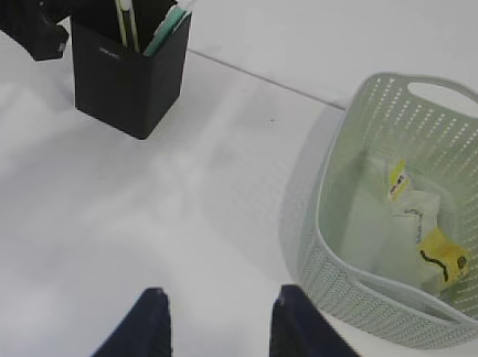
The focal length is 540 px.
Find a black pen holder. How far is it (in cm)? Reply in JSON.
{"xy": [127, 89], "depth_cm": 45.2}
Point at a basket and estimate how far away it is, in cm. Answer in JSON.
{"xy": [470, 160], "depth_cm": 48.8}
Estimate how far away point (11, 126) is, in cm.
48.0
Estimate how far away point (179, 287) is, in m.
0.416
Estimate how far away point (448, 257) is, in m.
0.442
